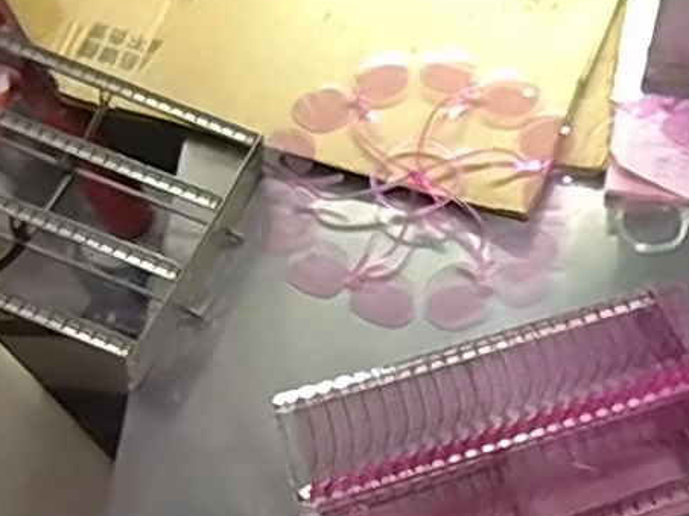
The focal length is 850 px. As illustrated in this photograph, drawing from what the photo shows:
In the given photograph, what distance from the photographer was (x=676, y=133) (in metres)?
0.783

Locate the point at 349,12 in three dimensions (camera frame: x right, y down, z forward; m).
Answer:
(0.007, -0.251, 0.902)

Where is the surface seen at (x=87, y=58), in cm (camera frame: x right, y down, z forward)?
(-25.7, -19.9, 89.9)

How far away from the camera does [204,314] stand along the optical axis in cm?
73.7

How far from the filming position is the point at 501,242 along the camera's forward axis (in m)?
0.738

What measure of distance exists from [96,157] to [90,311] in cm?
39.2

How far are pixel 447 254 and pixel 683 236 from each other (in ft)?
0.676

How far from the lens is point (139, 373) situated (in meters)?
0.714

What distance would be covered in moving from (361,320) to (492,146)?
0.211 metres

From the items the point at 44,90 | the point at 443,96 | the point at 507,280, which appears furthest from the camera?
the point at 44,90

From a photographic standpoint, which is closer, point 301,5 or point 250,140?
point 250,140

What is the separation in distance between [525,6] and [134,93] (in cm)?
39.7

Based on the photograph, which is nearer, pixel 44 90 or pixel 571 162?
pixel 571 162

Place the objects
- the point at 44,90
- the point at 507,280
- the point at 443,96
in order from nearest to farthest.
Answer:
the point at 507,280, the point at 443,96, the point at 44,90

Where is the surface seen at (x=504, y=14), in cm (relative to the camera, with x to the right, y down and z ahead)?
(16.5, -24.7, 88.2)

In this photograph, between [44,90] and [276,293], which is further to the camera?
[44,90]

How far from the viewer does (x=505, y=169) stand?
763 mm

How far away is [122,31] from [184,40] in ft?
0.210

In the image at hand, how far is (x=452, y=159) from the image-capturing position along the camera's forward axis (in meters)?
0.781

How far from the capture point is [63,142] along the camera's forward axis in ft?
2.459

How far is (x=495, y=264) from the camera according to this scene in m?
0.730

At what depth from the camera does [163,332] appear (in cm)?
72.8

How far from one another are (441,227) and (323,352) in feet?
0.522
